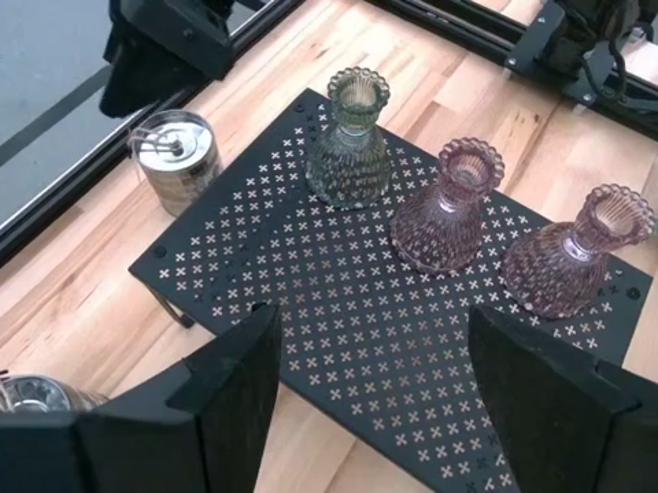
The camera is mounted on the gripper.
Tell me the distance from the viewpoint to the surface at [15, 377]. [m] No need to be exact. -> Approximately 0.32 m.
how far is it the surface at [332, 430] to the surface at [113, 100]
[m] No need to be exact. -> Approximately 0.31 m.
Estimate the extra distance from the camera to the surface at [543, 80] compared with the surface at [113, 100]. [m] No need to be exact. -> Approximately 0.30 m.
